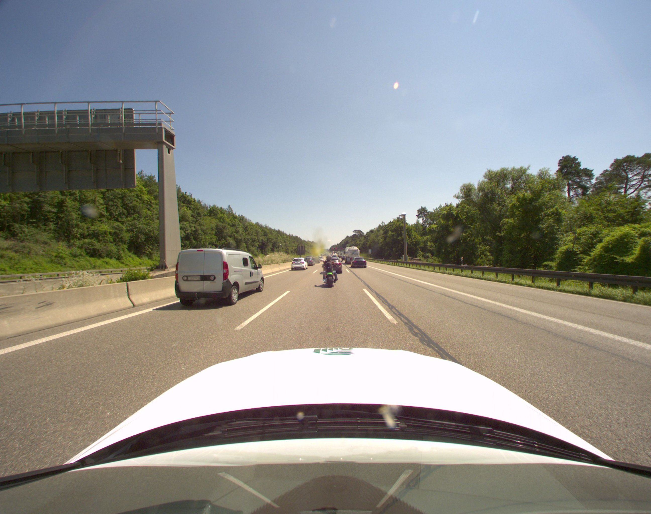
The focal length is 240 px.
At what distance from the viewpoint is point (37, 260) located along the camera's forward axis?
88.3 ft

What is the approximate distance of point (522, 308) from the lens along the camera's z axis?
667 cm

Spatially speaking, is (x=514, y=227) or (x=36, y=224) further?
(x=36, y=224)

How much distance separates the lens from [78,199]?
35583 mm

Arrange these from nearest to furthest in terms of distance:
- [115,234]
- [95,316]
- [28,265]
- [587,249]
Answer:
[95,316], [587,249], [28,265], [115,234]

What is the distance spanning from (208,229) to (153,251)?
21.2 m

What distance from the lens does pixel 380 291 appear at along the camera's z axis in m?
10.6

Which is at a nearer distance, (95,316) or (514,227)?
(95,316)

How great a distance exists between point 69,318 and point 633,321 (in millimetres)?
13035

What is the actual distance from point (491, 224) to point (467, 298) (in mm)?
31082

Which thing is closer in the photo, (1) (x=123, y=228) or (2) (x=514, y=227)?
(2) (x=514, y=227)

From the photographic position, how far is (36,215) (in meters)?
31.1

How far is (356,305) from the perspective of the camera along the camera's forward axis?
7.65 m

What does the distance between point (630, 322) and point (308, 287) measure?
10.4 metres

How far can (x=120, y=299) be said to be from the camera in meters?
7.59

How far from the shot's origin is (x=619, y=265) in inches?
591

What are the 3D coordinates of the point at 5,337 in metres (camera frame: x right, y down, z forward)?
(-6.42, 1.60, 4.81)

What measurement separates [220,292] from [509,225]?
30.4m

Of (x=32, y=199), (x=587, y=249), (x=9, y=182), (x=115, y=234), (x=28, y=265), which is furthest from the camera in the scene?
(x=115, y=234)

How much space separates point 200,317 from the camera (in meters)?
6.57

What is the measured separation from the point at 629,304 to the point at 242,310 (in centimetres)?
1115

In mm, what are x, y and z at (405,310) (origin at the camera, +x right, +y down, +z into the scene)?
(2146, 1531, 6938)

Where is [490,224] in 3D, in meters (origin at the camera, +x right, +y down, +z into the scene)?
(20.73, -3.97, 31.56)
